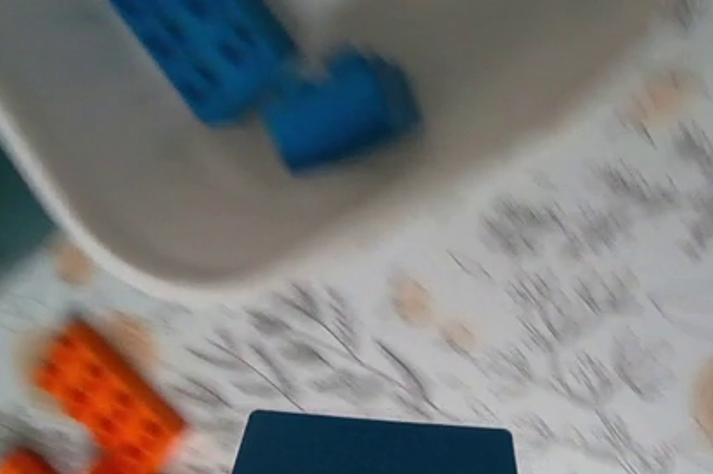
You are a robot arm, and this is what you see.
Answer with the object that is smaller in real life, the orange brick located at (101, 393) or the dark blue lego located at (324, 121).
The dark blue lego
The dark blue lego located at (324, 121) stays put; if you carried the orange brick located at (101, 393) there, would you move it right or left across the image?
Right
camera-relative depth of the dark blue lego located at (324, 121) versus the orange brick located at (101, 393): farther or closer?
Closer
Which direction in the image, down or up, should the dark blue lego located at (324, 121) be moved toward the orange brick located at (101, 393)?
Down
